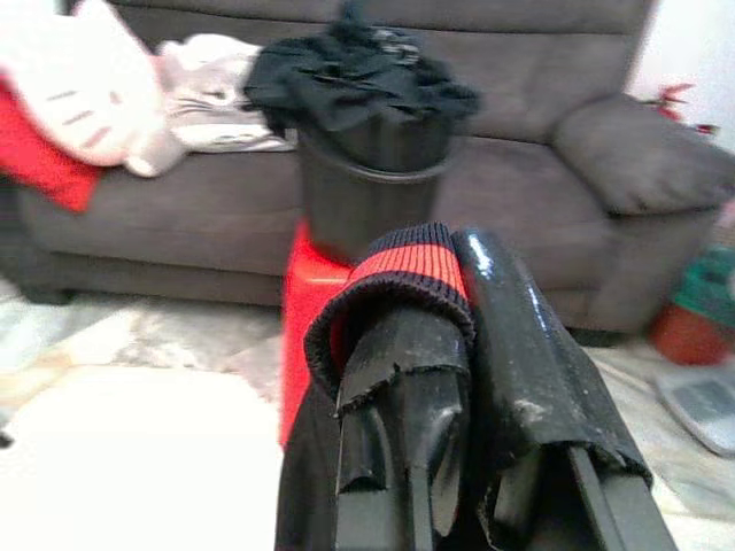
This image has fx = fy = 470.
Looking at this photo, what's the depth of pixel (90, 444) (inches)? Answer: 38
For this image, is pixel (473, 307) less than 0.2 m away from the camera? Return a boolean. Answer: true
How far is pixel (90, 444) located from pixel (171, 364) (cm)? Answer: 25
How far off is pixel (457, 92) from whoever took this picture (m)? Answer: 0.68
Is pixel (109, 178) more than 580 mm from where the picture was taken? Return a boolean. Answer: true
